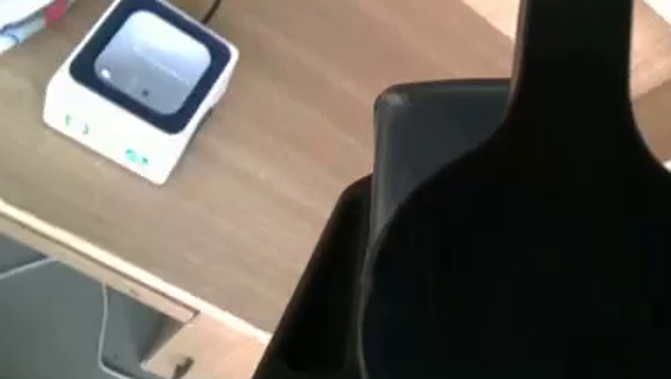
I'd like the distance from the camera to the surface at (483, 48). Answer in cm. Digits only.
66.9

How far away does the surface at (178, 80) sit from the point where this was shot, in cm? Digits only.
47.5

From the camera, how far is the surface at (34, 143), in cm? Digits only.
47.7

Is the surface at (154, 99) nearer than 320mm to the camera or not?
No

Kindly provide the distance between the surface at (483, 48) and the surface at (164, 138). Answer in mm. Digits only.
389

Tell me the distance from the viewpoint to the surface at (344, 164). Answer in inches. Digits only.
22.2

